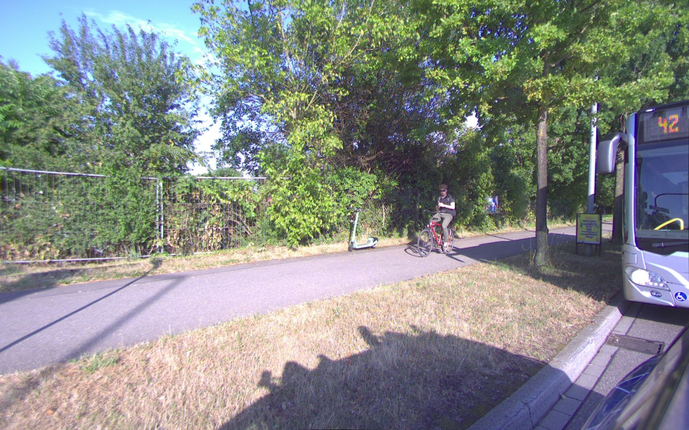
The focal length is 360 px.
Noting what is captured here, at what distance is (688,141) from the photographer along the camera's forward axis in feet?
15.0

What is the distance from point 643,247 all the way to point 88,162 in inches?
401

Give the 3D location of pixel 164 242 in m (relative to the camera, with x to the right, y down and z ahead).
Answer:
(-4.33, 0.74, 8.79)

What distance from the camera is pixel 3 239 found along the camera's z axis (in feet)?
23.3

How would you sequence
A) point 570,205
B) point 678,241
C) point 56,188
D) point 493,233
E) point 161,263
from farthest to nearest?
point 570,205
point 493,233
point 56,188
point 161,263
point 678,241

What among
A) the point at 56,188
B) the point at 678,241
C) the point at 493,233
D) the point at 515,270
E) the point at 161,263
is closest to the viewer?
the point at 678,241

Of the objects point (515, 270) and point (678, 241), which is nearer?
point (678, 241)

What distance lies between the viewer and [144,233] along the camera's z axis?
820 cm

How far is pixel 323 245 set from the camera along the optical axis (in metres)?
9.59

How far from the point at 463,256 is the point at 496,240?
16.0 ft

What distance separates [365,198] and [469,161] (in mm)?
5615

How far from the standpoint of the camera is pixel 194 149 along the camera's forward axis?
29.6 ft

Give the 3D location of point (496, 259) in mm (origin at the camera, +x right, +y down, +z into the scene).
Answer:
(3977, 1182, 9053)

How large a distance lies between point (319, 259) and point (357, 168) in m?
4.74

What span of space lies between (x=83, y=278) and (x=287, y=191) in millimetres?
4698

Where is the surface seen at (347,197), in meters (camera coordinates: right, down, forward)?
(0.23, -0.37, 10.42)

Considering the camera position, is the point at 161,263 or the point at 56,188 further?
the point at 56,188

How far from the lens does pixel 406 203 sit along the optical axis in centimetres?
1266

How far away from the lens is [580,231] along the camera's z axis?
10792 millimetres

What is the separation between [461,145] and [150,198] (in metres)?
10.7

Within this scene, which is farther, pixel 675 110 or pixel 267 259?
pixel 267 259

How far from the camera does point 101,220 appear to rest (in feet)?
25.9

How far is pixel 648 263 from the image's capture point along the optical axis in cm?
472
